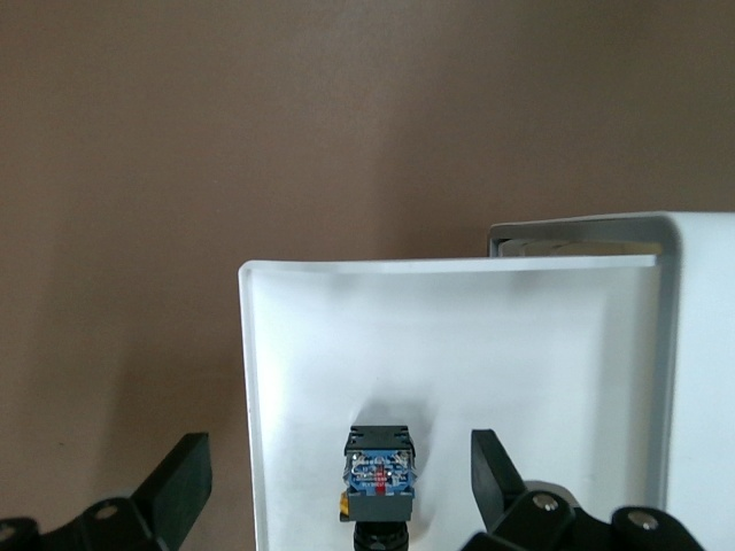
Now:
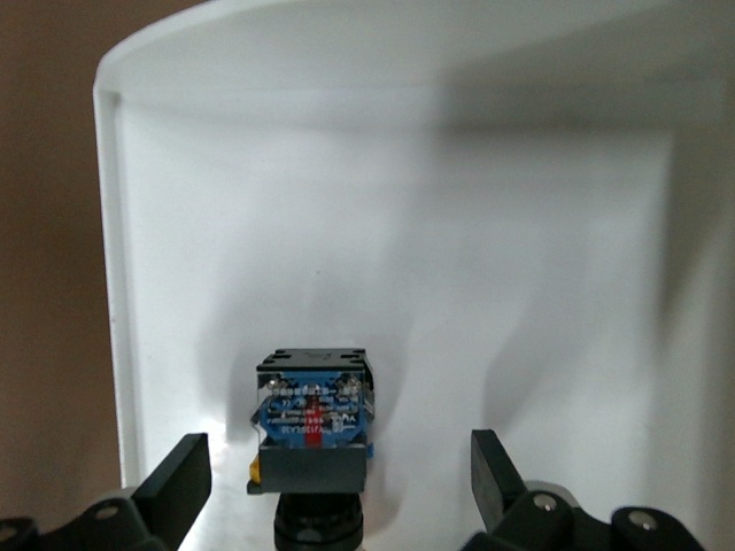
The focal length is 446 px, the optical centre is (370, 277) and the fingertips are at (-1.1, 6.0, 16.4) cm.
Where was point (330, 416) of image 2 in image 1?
[391, 476]
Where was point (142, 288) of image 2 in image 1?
[265, 388]
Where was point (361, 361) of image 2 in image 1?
[407, 441]
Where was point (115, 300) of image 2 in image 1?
[250, 398]
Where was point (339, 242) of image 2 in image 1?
[391, 359]
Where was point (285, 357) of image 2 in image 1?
[359, 436]
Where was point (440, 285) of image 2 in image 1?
[456, 384]
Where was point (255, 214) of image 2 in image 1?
[337, 341]
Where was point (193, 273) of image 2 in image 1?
[297, 379]
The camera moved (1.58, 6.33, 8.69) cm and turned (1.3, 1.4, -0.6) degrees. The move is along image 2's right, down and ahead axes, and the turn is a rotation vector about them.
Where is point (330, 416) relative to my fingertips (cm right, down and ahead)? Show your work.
Same point in image 1: (391, 476)
Lens distortion: small
Without the rotation = (391, 476) rotated by (-1.3, -1.4, 0.6) degrees = (378, 488)
Shift in y = 488 − 416 = 72 px
Pixels from centre = 488 − 277 = 211 px
Depth = (focal length × move down − pixels from centre × move ahead) / shift = (446 × 6.33 − 211 × 8.69) / 72 = (2823.18 − 1833.59) / 72 = 989.59 / 72 = 13.7 cm
Right of the camera = (x − centre x) × depth / focal length = (330 − 370) × 13.7 / 446 = -1.2 cm
Down from the camera = (y − centre y) × depth / focal length = (416 − 277) × 13.7 / 446 = 4.3 cm
From the fingertips = (right, down, depth) − fingertips = (-1.2, 4.3, 13.7) − (-1.1, 6.0, 16.4) = (-0.1, -1.7, -2.7) cm
If I closed now, would that point be between the fingertips? no
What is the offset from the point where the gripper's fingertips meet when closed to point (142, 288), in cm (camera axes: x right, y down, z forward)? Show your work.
Same point in image 1: (265, 388)
Lens distortion: small
Without the rotation = (265, 388) rotated by (-1.3, -1.4, 0.6) degrees = (252, 398)
Shift in x = 252 − 142 = 110 px
Pixels from centre = 252 − 370 = -118 px
Depth = (focal length × move right − pixels from centre × move ahead) / shift = (446 × 1.58 − (-118) × 8.69) / 110 = (704.68 − (-1025.42)) / 110 = 1730.1 / 110 = 15.7 cm
Right of the camera = (x − centre x) × depth / focal length = (142 − 370) × 15.7 / 446 = -8.0 cm
Down from the camera = (y − centre y) × depth / focal length = (288 − 277) × 15.7 / 446 = 0.4 cm
From the fingertips = (right, down, depth) − fingertips = (-8.0, 0.4, 15.7) − (-1.1, 6.0, 16.4) = (-6.9, -5.6, -0.7) cm
If I closed now, would that point be between the fingertips? no
